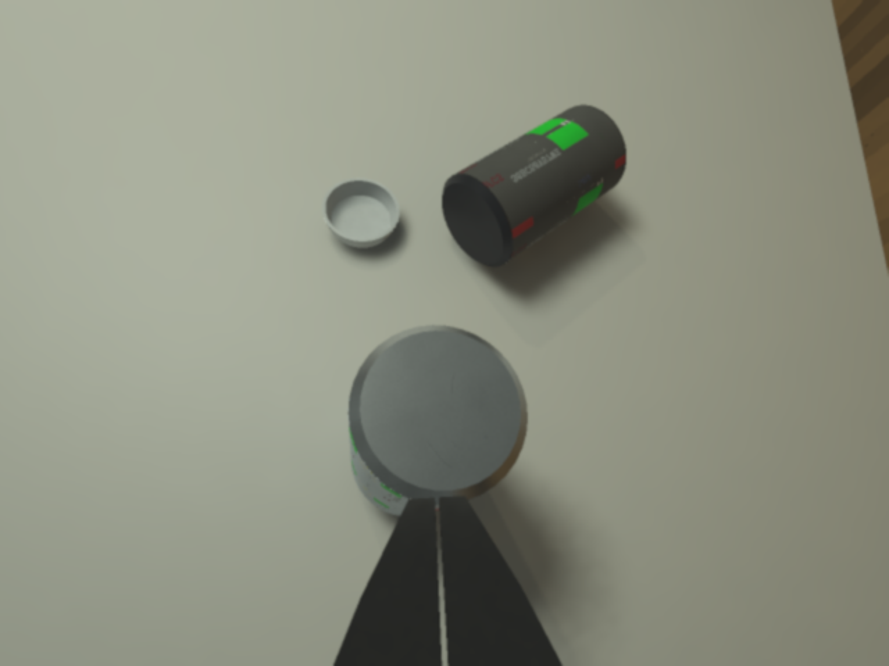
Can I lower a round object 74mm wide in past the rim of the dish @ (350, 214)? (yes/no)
No.
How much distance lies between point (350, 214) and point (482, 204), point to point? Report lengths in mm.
About 100mm.
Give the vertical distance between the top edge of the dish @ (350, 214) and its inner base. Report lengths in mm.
About 12mm.
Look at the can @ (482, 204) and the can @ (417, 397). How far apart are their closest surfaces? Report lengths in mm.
About 98mm.
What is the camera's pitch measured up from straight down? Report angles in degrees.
About 25°.
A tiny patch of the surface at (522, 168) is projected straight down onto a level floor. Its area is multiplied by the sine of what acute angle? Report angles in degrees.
About 90°.
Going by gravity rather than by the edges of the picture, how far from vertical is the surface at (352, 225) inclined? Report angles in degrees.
About 90°.
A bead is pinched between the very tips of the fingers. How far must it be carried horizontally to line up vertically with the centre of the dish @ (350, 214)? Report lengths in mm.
About 200mm.
